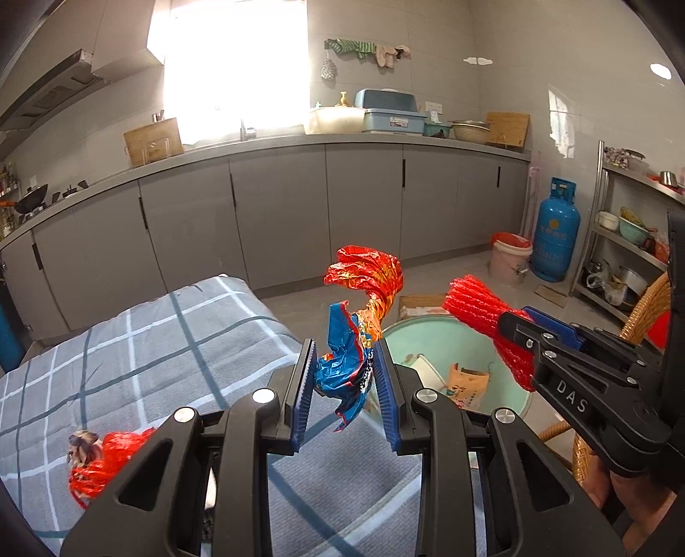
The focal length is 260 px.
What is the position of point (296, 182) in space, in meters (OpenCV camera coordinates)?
(-0.207, -0.436, 1.093)

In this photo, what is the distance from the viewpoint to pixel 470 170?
1.381m

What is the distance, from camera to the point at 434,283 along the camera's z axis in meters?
1.392

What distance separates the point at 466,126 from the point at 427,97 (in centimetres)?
52.4

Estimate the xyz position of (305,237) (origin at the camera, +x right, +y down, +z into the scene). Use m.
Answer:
(-0.177, -0.209, 1.235)

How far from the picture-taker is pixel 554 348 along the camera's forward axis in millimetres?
99

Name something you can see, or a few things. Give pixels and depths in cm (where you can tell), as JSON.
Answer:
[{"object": "netting", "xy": [483, 315], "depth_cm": 17.4}, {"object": "red wrapper", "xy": [102, 463]}, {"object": "grey checked cloth", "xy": [150, 343], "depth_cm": 32.4}, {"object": "bin", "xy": [432, 343], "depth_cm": 39.3}]

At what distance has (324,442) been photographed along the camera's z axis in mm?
210

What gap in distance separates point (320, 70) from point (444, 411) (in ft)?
6.153

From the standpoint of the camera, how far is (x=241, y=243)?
1.131 metres

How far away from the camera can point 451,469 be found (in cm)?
4.6

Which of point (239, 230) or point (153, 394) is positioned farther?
point (239, 230)

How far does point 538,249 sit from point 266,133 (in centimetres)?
187.3

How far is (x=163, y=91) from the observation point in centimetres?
100.7

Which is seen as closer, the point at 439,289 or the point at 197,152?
the point at 197,152

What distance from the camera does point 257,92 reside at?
125.3cm

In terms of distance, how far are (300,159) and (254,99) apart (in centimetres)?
71.8

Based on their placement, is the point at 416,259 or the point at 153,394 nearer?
the point at 153,394
